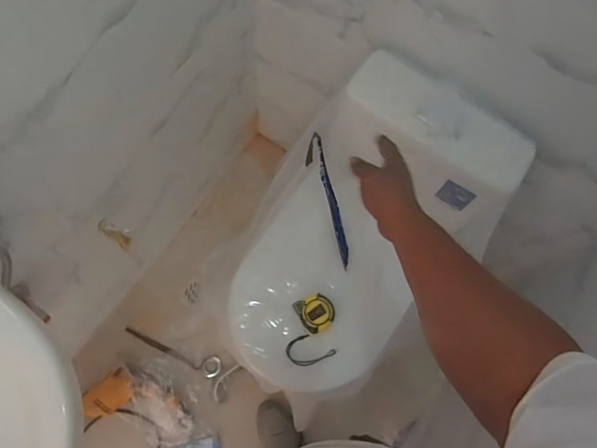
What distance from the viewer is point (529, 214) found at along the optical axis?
1034 millimetres

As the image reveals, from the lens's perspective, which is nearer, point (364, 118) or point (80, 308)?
point (364, 118)

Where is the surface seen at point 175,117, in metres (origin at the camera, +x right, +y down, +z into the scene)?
(-0.272, -0.235, 1.009)

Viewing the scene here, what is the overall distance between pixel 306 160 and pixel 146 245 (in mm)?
562

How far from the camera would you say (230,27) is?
3.252 feet

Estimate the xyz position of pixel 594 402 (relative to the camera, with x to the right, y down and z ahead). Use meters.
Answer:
(0.188, 0.113, 0.291)

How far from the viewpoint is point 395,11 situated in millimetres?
808

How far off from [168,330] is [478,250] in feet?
2.907

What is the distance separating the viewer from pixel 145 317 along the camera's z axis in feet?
4.377

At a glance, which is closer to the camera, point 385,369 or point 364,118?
point 364,118

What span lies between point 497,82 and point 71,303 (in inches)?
40.44

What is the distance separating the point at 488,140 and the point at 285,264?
1.477 ft

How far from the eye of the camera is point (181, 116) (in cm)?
103.0

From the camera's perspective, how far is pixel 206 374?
1259 millimetres

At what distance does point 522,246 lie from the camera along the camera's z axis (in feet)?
3.674

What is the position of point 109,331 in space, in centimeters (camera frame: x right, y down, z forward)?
(-51.5, 29.3, 124.8)

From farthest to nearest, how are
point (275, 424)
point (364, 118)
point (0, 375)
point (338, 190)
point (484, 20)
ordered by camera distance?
point (275, 424)
point (338, 190)
point (364, 118)
point (484, 20)
point (0, 375)

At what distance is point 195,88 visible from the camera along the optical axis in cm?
101.8

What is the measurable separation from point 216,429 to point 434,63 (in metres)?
1.059

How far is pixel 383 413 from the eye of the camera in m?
1.276

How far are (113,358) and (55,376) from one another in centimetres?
85.5

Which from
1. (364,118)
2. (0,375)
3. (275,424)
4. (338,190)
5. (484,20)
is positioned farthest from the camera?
(275,424)
